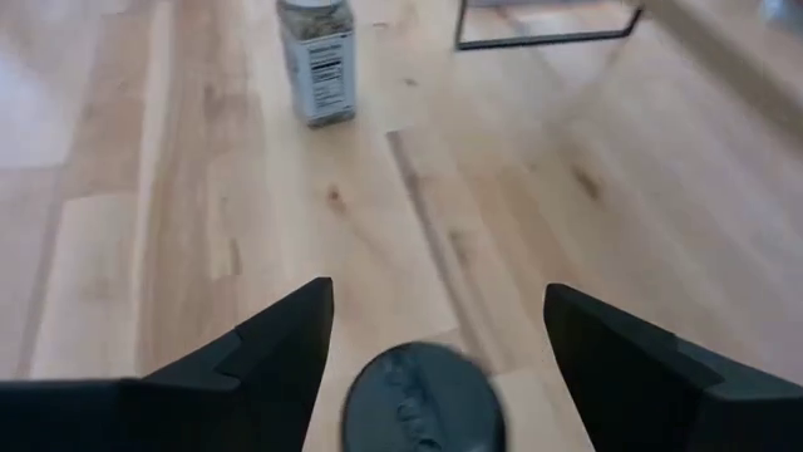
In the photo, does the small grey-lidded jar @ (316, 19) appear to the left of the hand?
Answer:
yes
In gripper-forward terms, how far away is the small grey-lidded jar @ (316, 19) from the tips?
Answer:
around 18.3 cm
